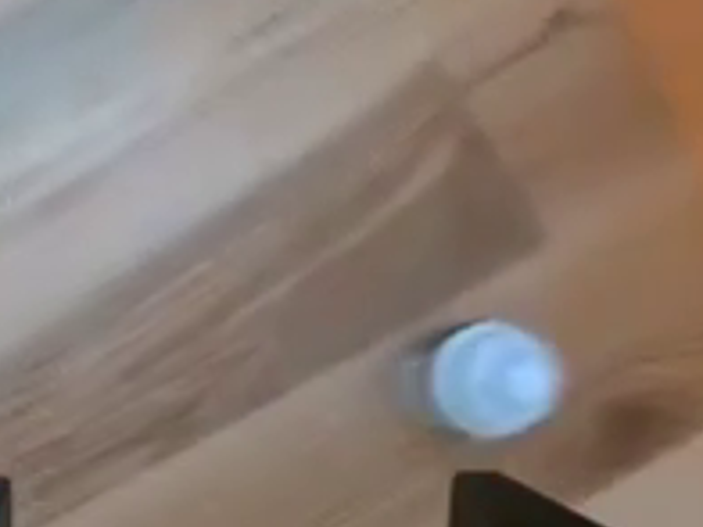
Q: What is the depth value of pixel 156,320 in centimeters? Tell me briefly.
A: The distance from the camera to pixel 156,320 is 21.2 centimetres.
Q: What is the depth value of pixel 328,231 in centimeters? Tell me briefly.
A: The distance from the camera to pixel 328,231 is 21.9 centimetres.
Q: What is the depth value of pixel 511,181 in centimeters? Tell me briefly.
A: The distance from the camera to pixel 511,181 is 22.6 centimetres.
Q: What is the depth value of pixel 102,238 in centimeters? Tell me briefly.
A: The distance from the camera to pixel 102,238 is 21.2 centimetres.
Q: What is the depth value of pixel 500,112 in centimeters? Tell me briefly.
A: The distance from the camera to pixel 500,112 is 22.7 centimetres.
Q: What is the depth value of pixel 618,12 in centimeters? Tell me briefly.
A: The distance from the camera to pixel 618,12 is 23.2 centimetres.
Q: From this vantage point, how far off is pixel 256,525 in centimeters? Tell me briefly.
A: Along the camera's viewing axis, pixel 256,525 is 21.1 centimetres out.
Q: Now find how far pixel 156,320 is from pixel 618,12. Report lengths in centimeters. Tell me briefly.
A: The distance from pixel 618,12 to pixel 156,320 is 10.4 centimetres.
